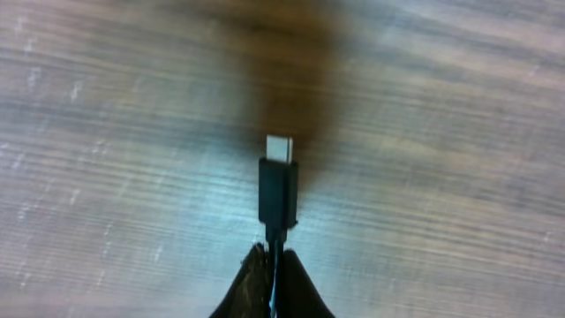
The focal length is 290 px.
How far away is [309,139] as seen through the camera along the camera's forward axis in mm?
97

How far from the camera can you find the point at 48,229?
0.118 m

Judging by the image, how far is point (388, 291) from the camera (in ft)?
0.421

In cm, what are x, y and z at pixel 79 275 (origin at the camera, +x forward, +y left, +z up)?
(13.0, 9.2, -5.4)

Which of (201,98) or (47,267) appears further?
(47,267)

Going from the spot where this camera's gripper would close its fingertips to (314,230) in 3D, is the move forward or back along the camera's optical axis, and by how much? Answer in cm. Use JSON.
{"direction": "forward", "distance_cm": 1.9}

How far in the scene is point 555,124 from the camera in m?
0.092

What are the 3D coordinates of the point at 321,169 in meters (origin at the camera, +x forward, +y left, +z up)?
(0.102, -0.015, -0.004)

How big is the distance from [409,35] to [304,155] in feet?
0.158

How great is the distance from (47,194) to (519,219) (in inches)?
7.19

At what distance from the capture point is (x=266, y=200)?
8.8cm

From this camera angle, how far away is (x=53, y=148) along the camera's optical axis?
0.101 metres

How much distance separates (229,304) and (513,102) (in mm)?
102

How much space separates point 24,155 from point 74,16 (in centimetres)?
5.6

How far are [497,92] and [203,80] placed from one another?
92mm

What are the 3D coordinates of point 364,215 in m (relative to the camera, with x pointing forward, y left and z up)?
(0.110, -0.032, -0.022)

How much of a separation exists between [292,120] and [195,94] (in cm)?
3.2

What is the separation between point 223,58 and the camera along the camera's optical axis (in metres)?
0.087

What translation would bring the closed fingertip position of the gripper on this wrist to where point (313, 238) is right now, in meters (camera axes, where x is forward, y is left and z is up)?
(0.021, -0.014, 0.002)

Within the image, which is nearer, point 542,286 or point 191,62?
point 191,62

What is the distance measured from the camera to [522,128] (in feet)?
0.306

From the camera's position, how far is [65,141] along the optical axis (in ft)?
0.328

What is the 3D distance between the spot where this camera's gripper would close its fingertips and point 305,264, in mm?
32

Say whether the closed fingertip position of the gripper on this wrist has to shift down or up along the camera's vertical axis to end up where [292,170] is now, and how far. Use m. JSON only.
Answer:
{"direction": "up", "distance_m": 0.031}

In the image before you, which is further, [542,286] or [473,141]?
[542,286]
